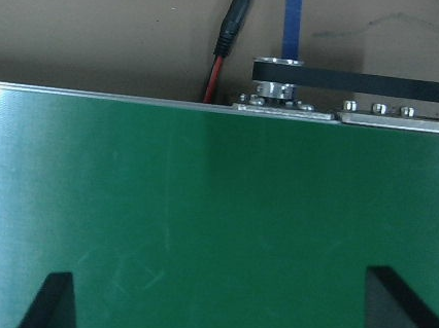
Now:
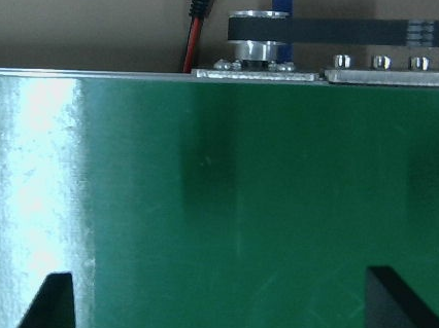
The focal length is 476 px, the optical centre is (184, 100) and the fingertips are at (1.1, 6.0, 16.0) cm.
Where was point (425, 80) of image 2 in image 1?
[413, 126]
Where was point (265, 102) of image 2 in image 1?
[290, 133]
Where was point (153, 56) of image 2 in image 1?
[179, 84]
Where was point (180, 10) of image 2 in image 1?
[205, 48]
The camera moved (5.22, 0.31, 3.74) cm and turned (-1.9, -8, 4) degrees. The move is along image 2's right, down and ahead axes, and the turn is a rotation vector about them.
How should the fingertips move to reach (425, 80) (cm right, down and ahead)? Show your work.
Same point in image 1: (413, 126)
Lens distortion: small
Corrected for the turn = (413, 126) rotated by (1.9, 8, -4) degrees = (502, 92)
Parallax in x = 502 - 425 = 77 px
Pixels from centre = 502 - 184 = 318 px
Depth = (focal length · move right - pixels from centre · move ahead) / parallax = (476 · 5.22 - 318 · 3.74) / 77 = (2484.72 - 1189.32) / 77 = 1295.4 / 77 = 16.8 cm
Right of the camera = (x - centre x) · depth / focal length = (425 - 184) · 16.8 / 476 = 8.5 cm
Down from the camera = (y - centre y) · depth / focal length = (80 - 100) · 16.8 / 476 = -0.7 cm
From the fingertips = (right, down, depth) - fingertips = (8.5, -0.7, 16.8) - (1.1, 6.0, 16.0) = (7.4, -6.7, 0.8) cm
Between the fingers? no
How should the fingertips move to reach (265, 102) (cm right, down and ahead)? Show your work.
Same point in image 1: (290, 133)
Lens distortion: small
Corrected for the turn = (290, 133) rotated by (1.9, 8, -4) degrees = (364, 108)
Parallax in x = 364 - 265 = 99 px
Pixels from centre = 364 - 184 = 180 px
Depth = (focal length · move right - pixels from centre · move ahead) / parallax = (476 · 5.22 - 180 · 3.74) / 99 = (2484.72 - 673.2) / 99 = 1811.52 / 99 = 18.3 cm
Right of the camera = (x - centre x) · depth / focal length = (265 - 184) · 18.3 / 476 = 3.1 cm
Down from the camera = (y - centre y) · depth / focal length = (102 - 100) · 18.3 / 476 = 0.1 cm
From the fingertips = (right, down, depth) - fingertips = (3.1, 0.1, 18.3) - (1.1, 6.0, 16.0) = (2.0, -5.9, 2.3) cm
Between the fingers? no
